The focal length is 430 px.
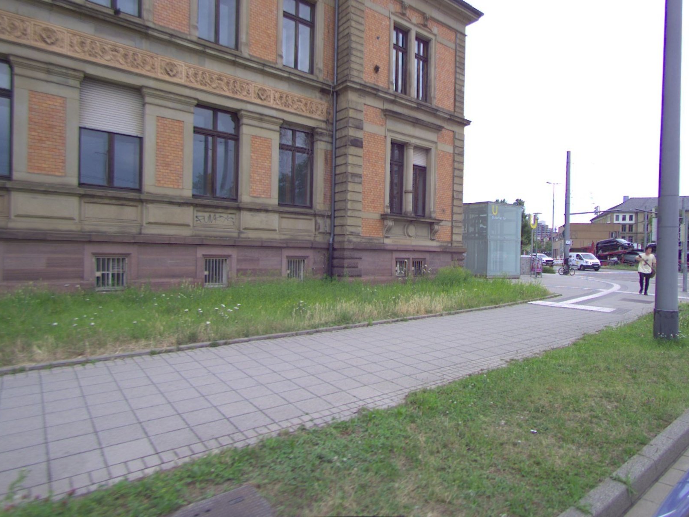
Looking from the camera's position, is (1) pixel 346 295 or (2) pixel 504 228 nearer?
(1) pixel 346 295

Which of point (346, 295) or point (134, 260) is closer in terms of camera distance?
point (346, 295)

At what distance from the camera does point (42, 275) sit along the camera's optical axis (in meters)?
9.93

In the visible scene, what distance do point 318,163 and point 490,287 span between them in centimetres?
669

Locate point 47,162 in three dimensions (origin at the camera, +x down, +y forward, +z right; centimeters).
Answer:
(-210, 997, -672)

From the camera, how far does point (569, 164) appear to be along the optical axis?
3753 centimetres

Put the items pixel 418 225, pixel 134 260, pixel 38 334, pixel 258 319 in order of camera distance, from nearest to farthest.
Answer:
pixel 38 334
pixel 258 319
pixel 134 260
pixel 418 225

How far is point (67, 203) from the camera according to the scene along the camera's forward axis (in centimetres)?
1014

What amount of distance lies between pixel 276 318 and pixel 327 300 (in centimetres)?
243

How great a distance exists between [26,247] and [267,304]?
5.84 metres

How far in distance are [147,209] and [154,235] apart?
66 centimetres

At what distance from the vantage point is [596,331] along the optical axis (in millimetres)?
7196

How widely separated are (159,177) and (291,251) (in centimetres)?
426

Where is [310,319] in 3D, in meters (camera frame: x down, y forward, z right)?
(1.01, 7.47, -0.58)

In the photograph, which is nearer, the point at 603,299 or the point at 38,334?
the point at 38,334

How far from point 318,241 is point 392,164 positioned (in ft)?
13.3

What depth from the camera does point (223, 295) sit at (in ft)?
30.1

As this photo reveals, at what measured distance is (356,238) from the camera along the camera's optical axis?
14.2 metres

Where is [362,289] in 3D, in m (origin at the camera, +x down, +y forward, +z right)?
(0.81, 11.51, 0.50)

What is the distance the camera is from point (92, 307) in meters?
7.99

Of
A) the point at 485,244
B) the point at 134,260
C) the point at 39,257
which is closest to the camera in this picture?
the point at 39,257

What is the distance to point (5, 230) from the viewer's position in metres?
9.43

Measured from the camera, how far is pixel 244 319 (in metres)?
7.16
